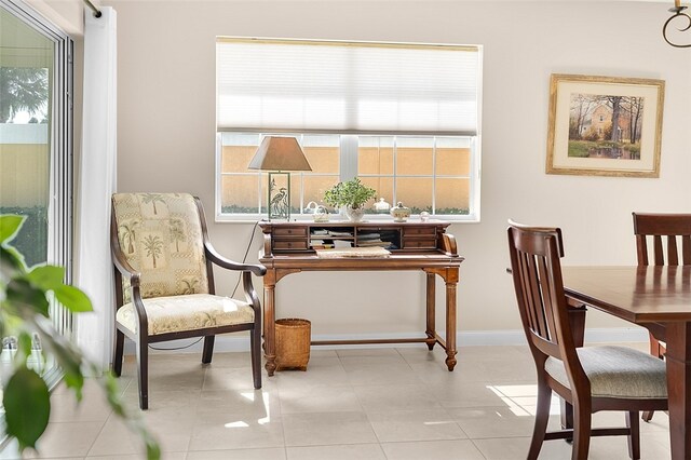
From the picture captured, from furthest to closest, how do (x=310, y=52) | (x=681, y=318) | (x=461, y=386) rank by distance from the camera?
(x=310, y=52) > (x=461, y=386) > (x=681, y=318)

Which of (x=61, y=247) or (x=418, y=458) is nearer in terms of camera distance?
(x=418, y=458)

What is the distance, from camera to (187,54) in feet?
15.2

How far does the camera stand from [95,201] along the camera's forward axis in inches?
162

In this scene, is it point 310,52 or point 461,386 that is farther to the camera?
point 310,52

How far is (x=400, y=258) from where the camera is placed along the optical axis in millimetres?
4285

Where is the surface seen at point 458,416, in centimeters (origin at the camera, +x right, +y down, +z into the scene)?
(56, 93, 346)

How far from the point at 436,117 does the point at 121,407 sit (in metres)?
4.75

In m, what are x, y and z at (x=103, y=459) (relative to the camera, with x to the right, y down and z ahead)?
(-1.01, 0.95, 2.88)

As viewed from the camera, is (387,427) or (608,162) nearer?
(387,427)

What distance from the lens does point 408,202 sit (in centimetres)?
502

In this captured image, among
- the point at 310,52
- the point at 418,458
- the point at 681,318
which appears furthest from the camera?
the point at 310,52

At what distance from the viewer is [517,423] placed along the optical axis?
3361mm

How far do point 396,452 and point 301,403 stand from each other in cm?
79

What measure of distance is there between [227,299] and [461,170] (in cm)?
204

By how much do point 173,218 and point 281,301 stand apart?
99cm

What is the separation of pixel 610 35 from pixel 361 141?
196cm

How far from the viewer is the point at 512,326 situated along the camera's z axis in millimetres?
5062

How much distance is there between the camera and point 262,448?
119 inches

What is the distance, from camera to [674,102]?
511cm

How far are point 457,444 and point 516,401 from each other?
0.76 metres

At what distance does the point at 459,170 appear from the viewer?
5.04 meters

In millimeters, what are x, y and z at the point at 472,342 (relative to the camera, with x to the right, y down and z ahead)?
(915, 814, 5004)
